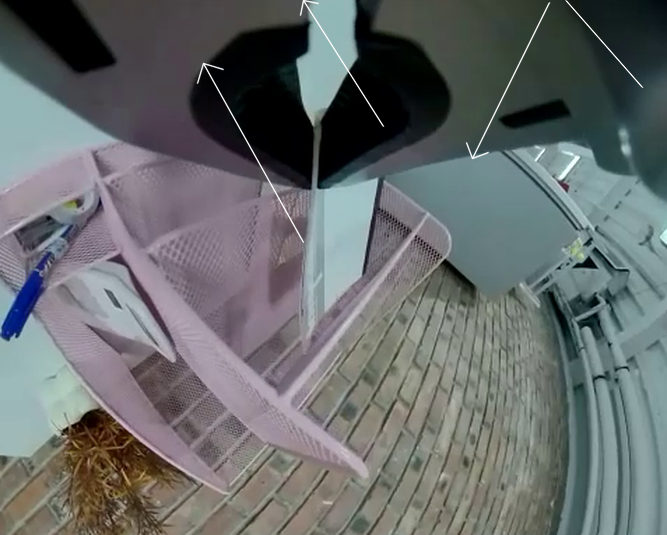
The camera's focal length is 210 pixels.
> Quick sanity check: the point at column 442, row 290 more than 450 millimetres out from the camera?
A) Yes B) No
A)
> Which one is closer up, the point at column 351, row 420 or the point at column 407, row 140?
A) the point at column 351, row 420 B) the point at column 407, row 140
B)
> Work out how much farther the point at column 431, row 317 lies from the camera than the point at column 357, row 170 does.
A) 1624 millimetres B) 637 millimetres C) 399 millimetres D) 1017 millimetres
B)
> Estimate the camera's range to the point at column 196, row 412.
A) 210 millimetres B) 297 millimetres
B)
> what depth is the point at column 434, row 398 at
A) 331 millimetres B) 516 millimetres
B)
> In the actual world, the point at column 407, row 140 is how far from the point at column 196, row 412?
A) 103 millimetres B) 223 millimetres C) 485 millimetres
C)
